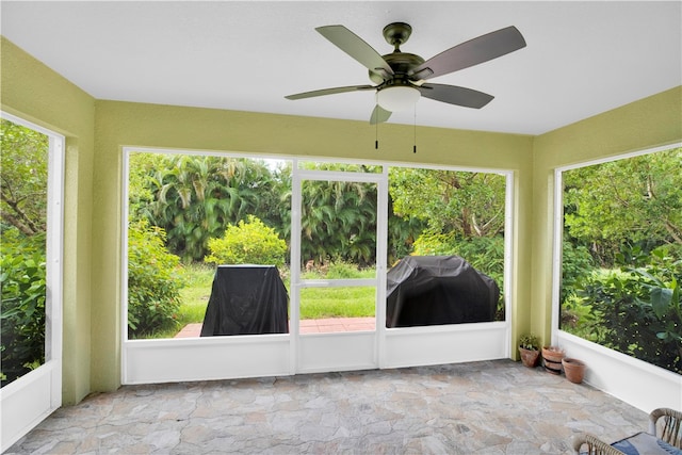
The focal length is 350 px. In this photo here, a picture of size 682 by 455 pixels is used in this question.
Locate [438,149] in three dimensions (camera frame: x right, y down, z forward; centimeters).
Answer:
(102, -81, 362)

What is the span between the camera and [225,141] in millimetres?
3166

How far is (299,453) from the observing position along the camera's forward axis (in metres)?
2.21

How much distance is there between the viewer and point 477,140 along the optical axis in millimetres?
3715

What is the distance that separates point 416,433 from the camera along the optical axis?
244 centimetres

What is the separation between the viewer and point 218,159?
3.29 m

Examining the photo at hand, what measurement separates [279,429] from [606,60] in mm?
3227

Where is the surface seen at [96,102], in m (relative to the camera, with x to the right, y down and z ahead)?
(-2.06, -1.05, 2.93)

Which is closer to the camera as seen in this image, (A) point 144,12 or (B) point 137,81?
(A) point 144,12

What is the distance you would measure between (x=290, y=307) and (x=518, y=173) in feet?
9.35

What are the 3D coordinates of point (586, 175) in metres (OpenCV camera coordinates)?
(2.39, -0.51, 3.38)

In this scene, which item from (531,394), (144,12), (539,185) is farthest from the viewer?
(539,185)

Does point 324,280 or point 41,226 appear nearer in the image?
point 41,226

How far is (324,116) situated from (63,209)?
2.28 metres

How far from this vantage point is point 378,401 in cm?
288

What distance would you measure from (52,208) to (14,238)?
1.29ft

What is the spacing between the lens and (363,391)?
3.06 m

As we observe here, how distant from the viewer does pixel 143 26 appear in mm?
1844

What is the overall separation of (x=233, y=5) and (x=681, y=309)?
12.1 feet

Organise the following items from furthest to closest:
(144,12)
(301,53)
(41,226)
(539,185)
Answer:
1. (539,185)
2. (41,226)
3. (301,53)
4. (144,12)

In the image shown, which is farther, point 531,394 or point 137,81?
point 531,394

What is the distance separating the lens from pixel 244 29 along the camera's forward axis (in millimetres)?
1867

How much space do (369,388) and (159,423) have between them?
1683mm
